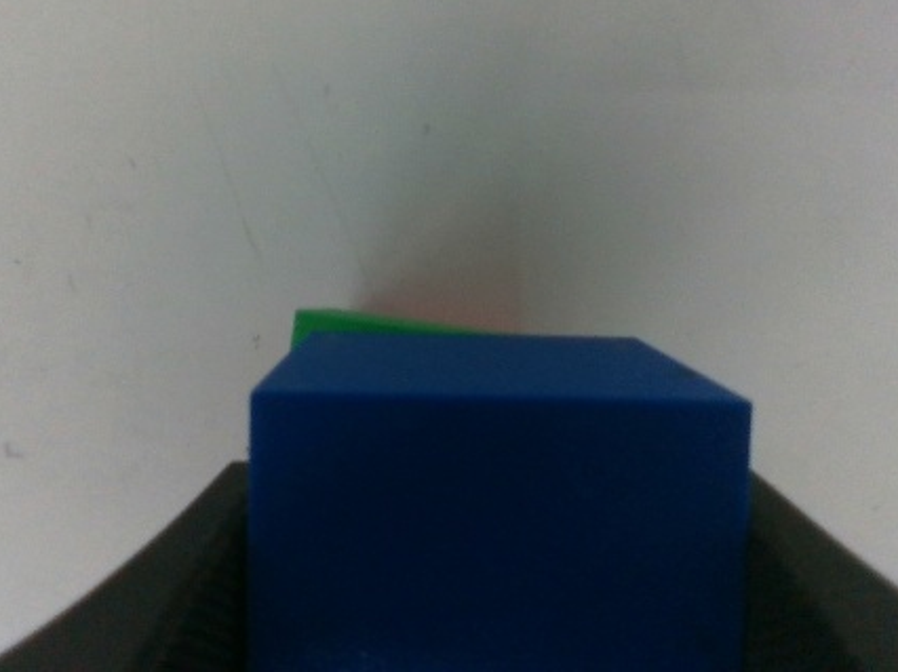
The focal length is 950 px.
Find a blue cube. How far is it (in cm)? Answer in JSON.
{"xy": [498, 504], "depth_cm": 10.5}
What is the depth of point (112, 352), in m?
0.256
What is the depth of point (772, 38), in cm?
27.0
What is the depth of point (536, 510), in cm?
10.6
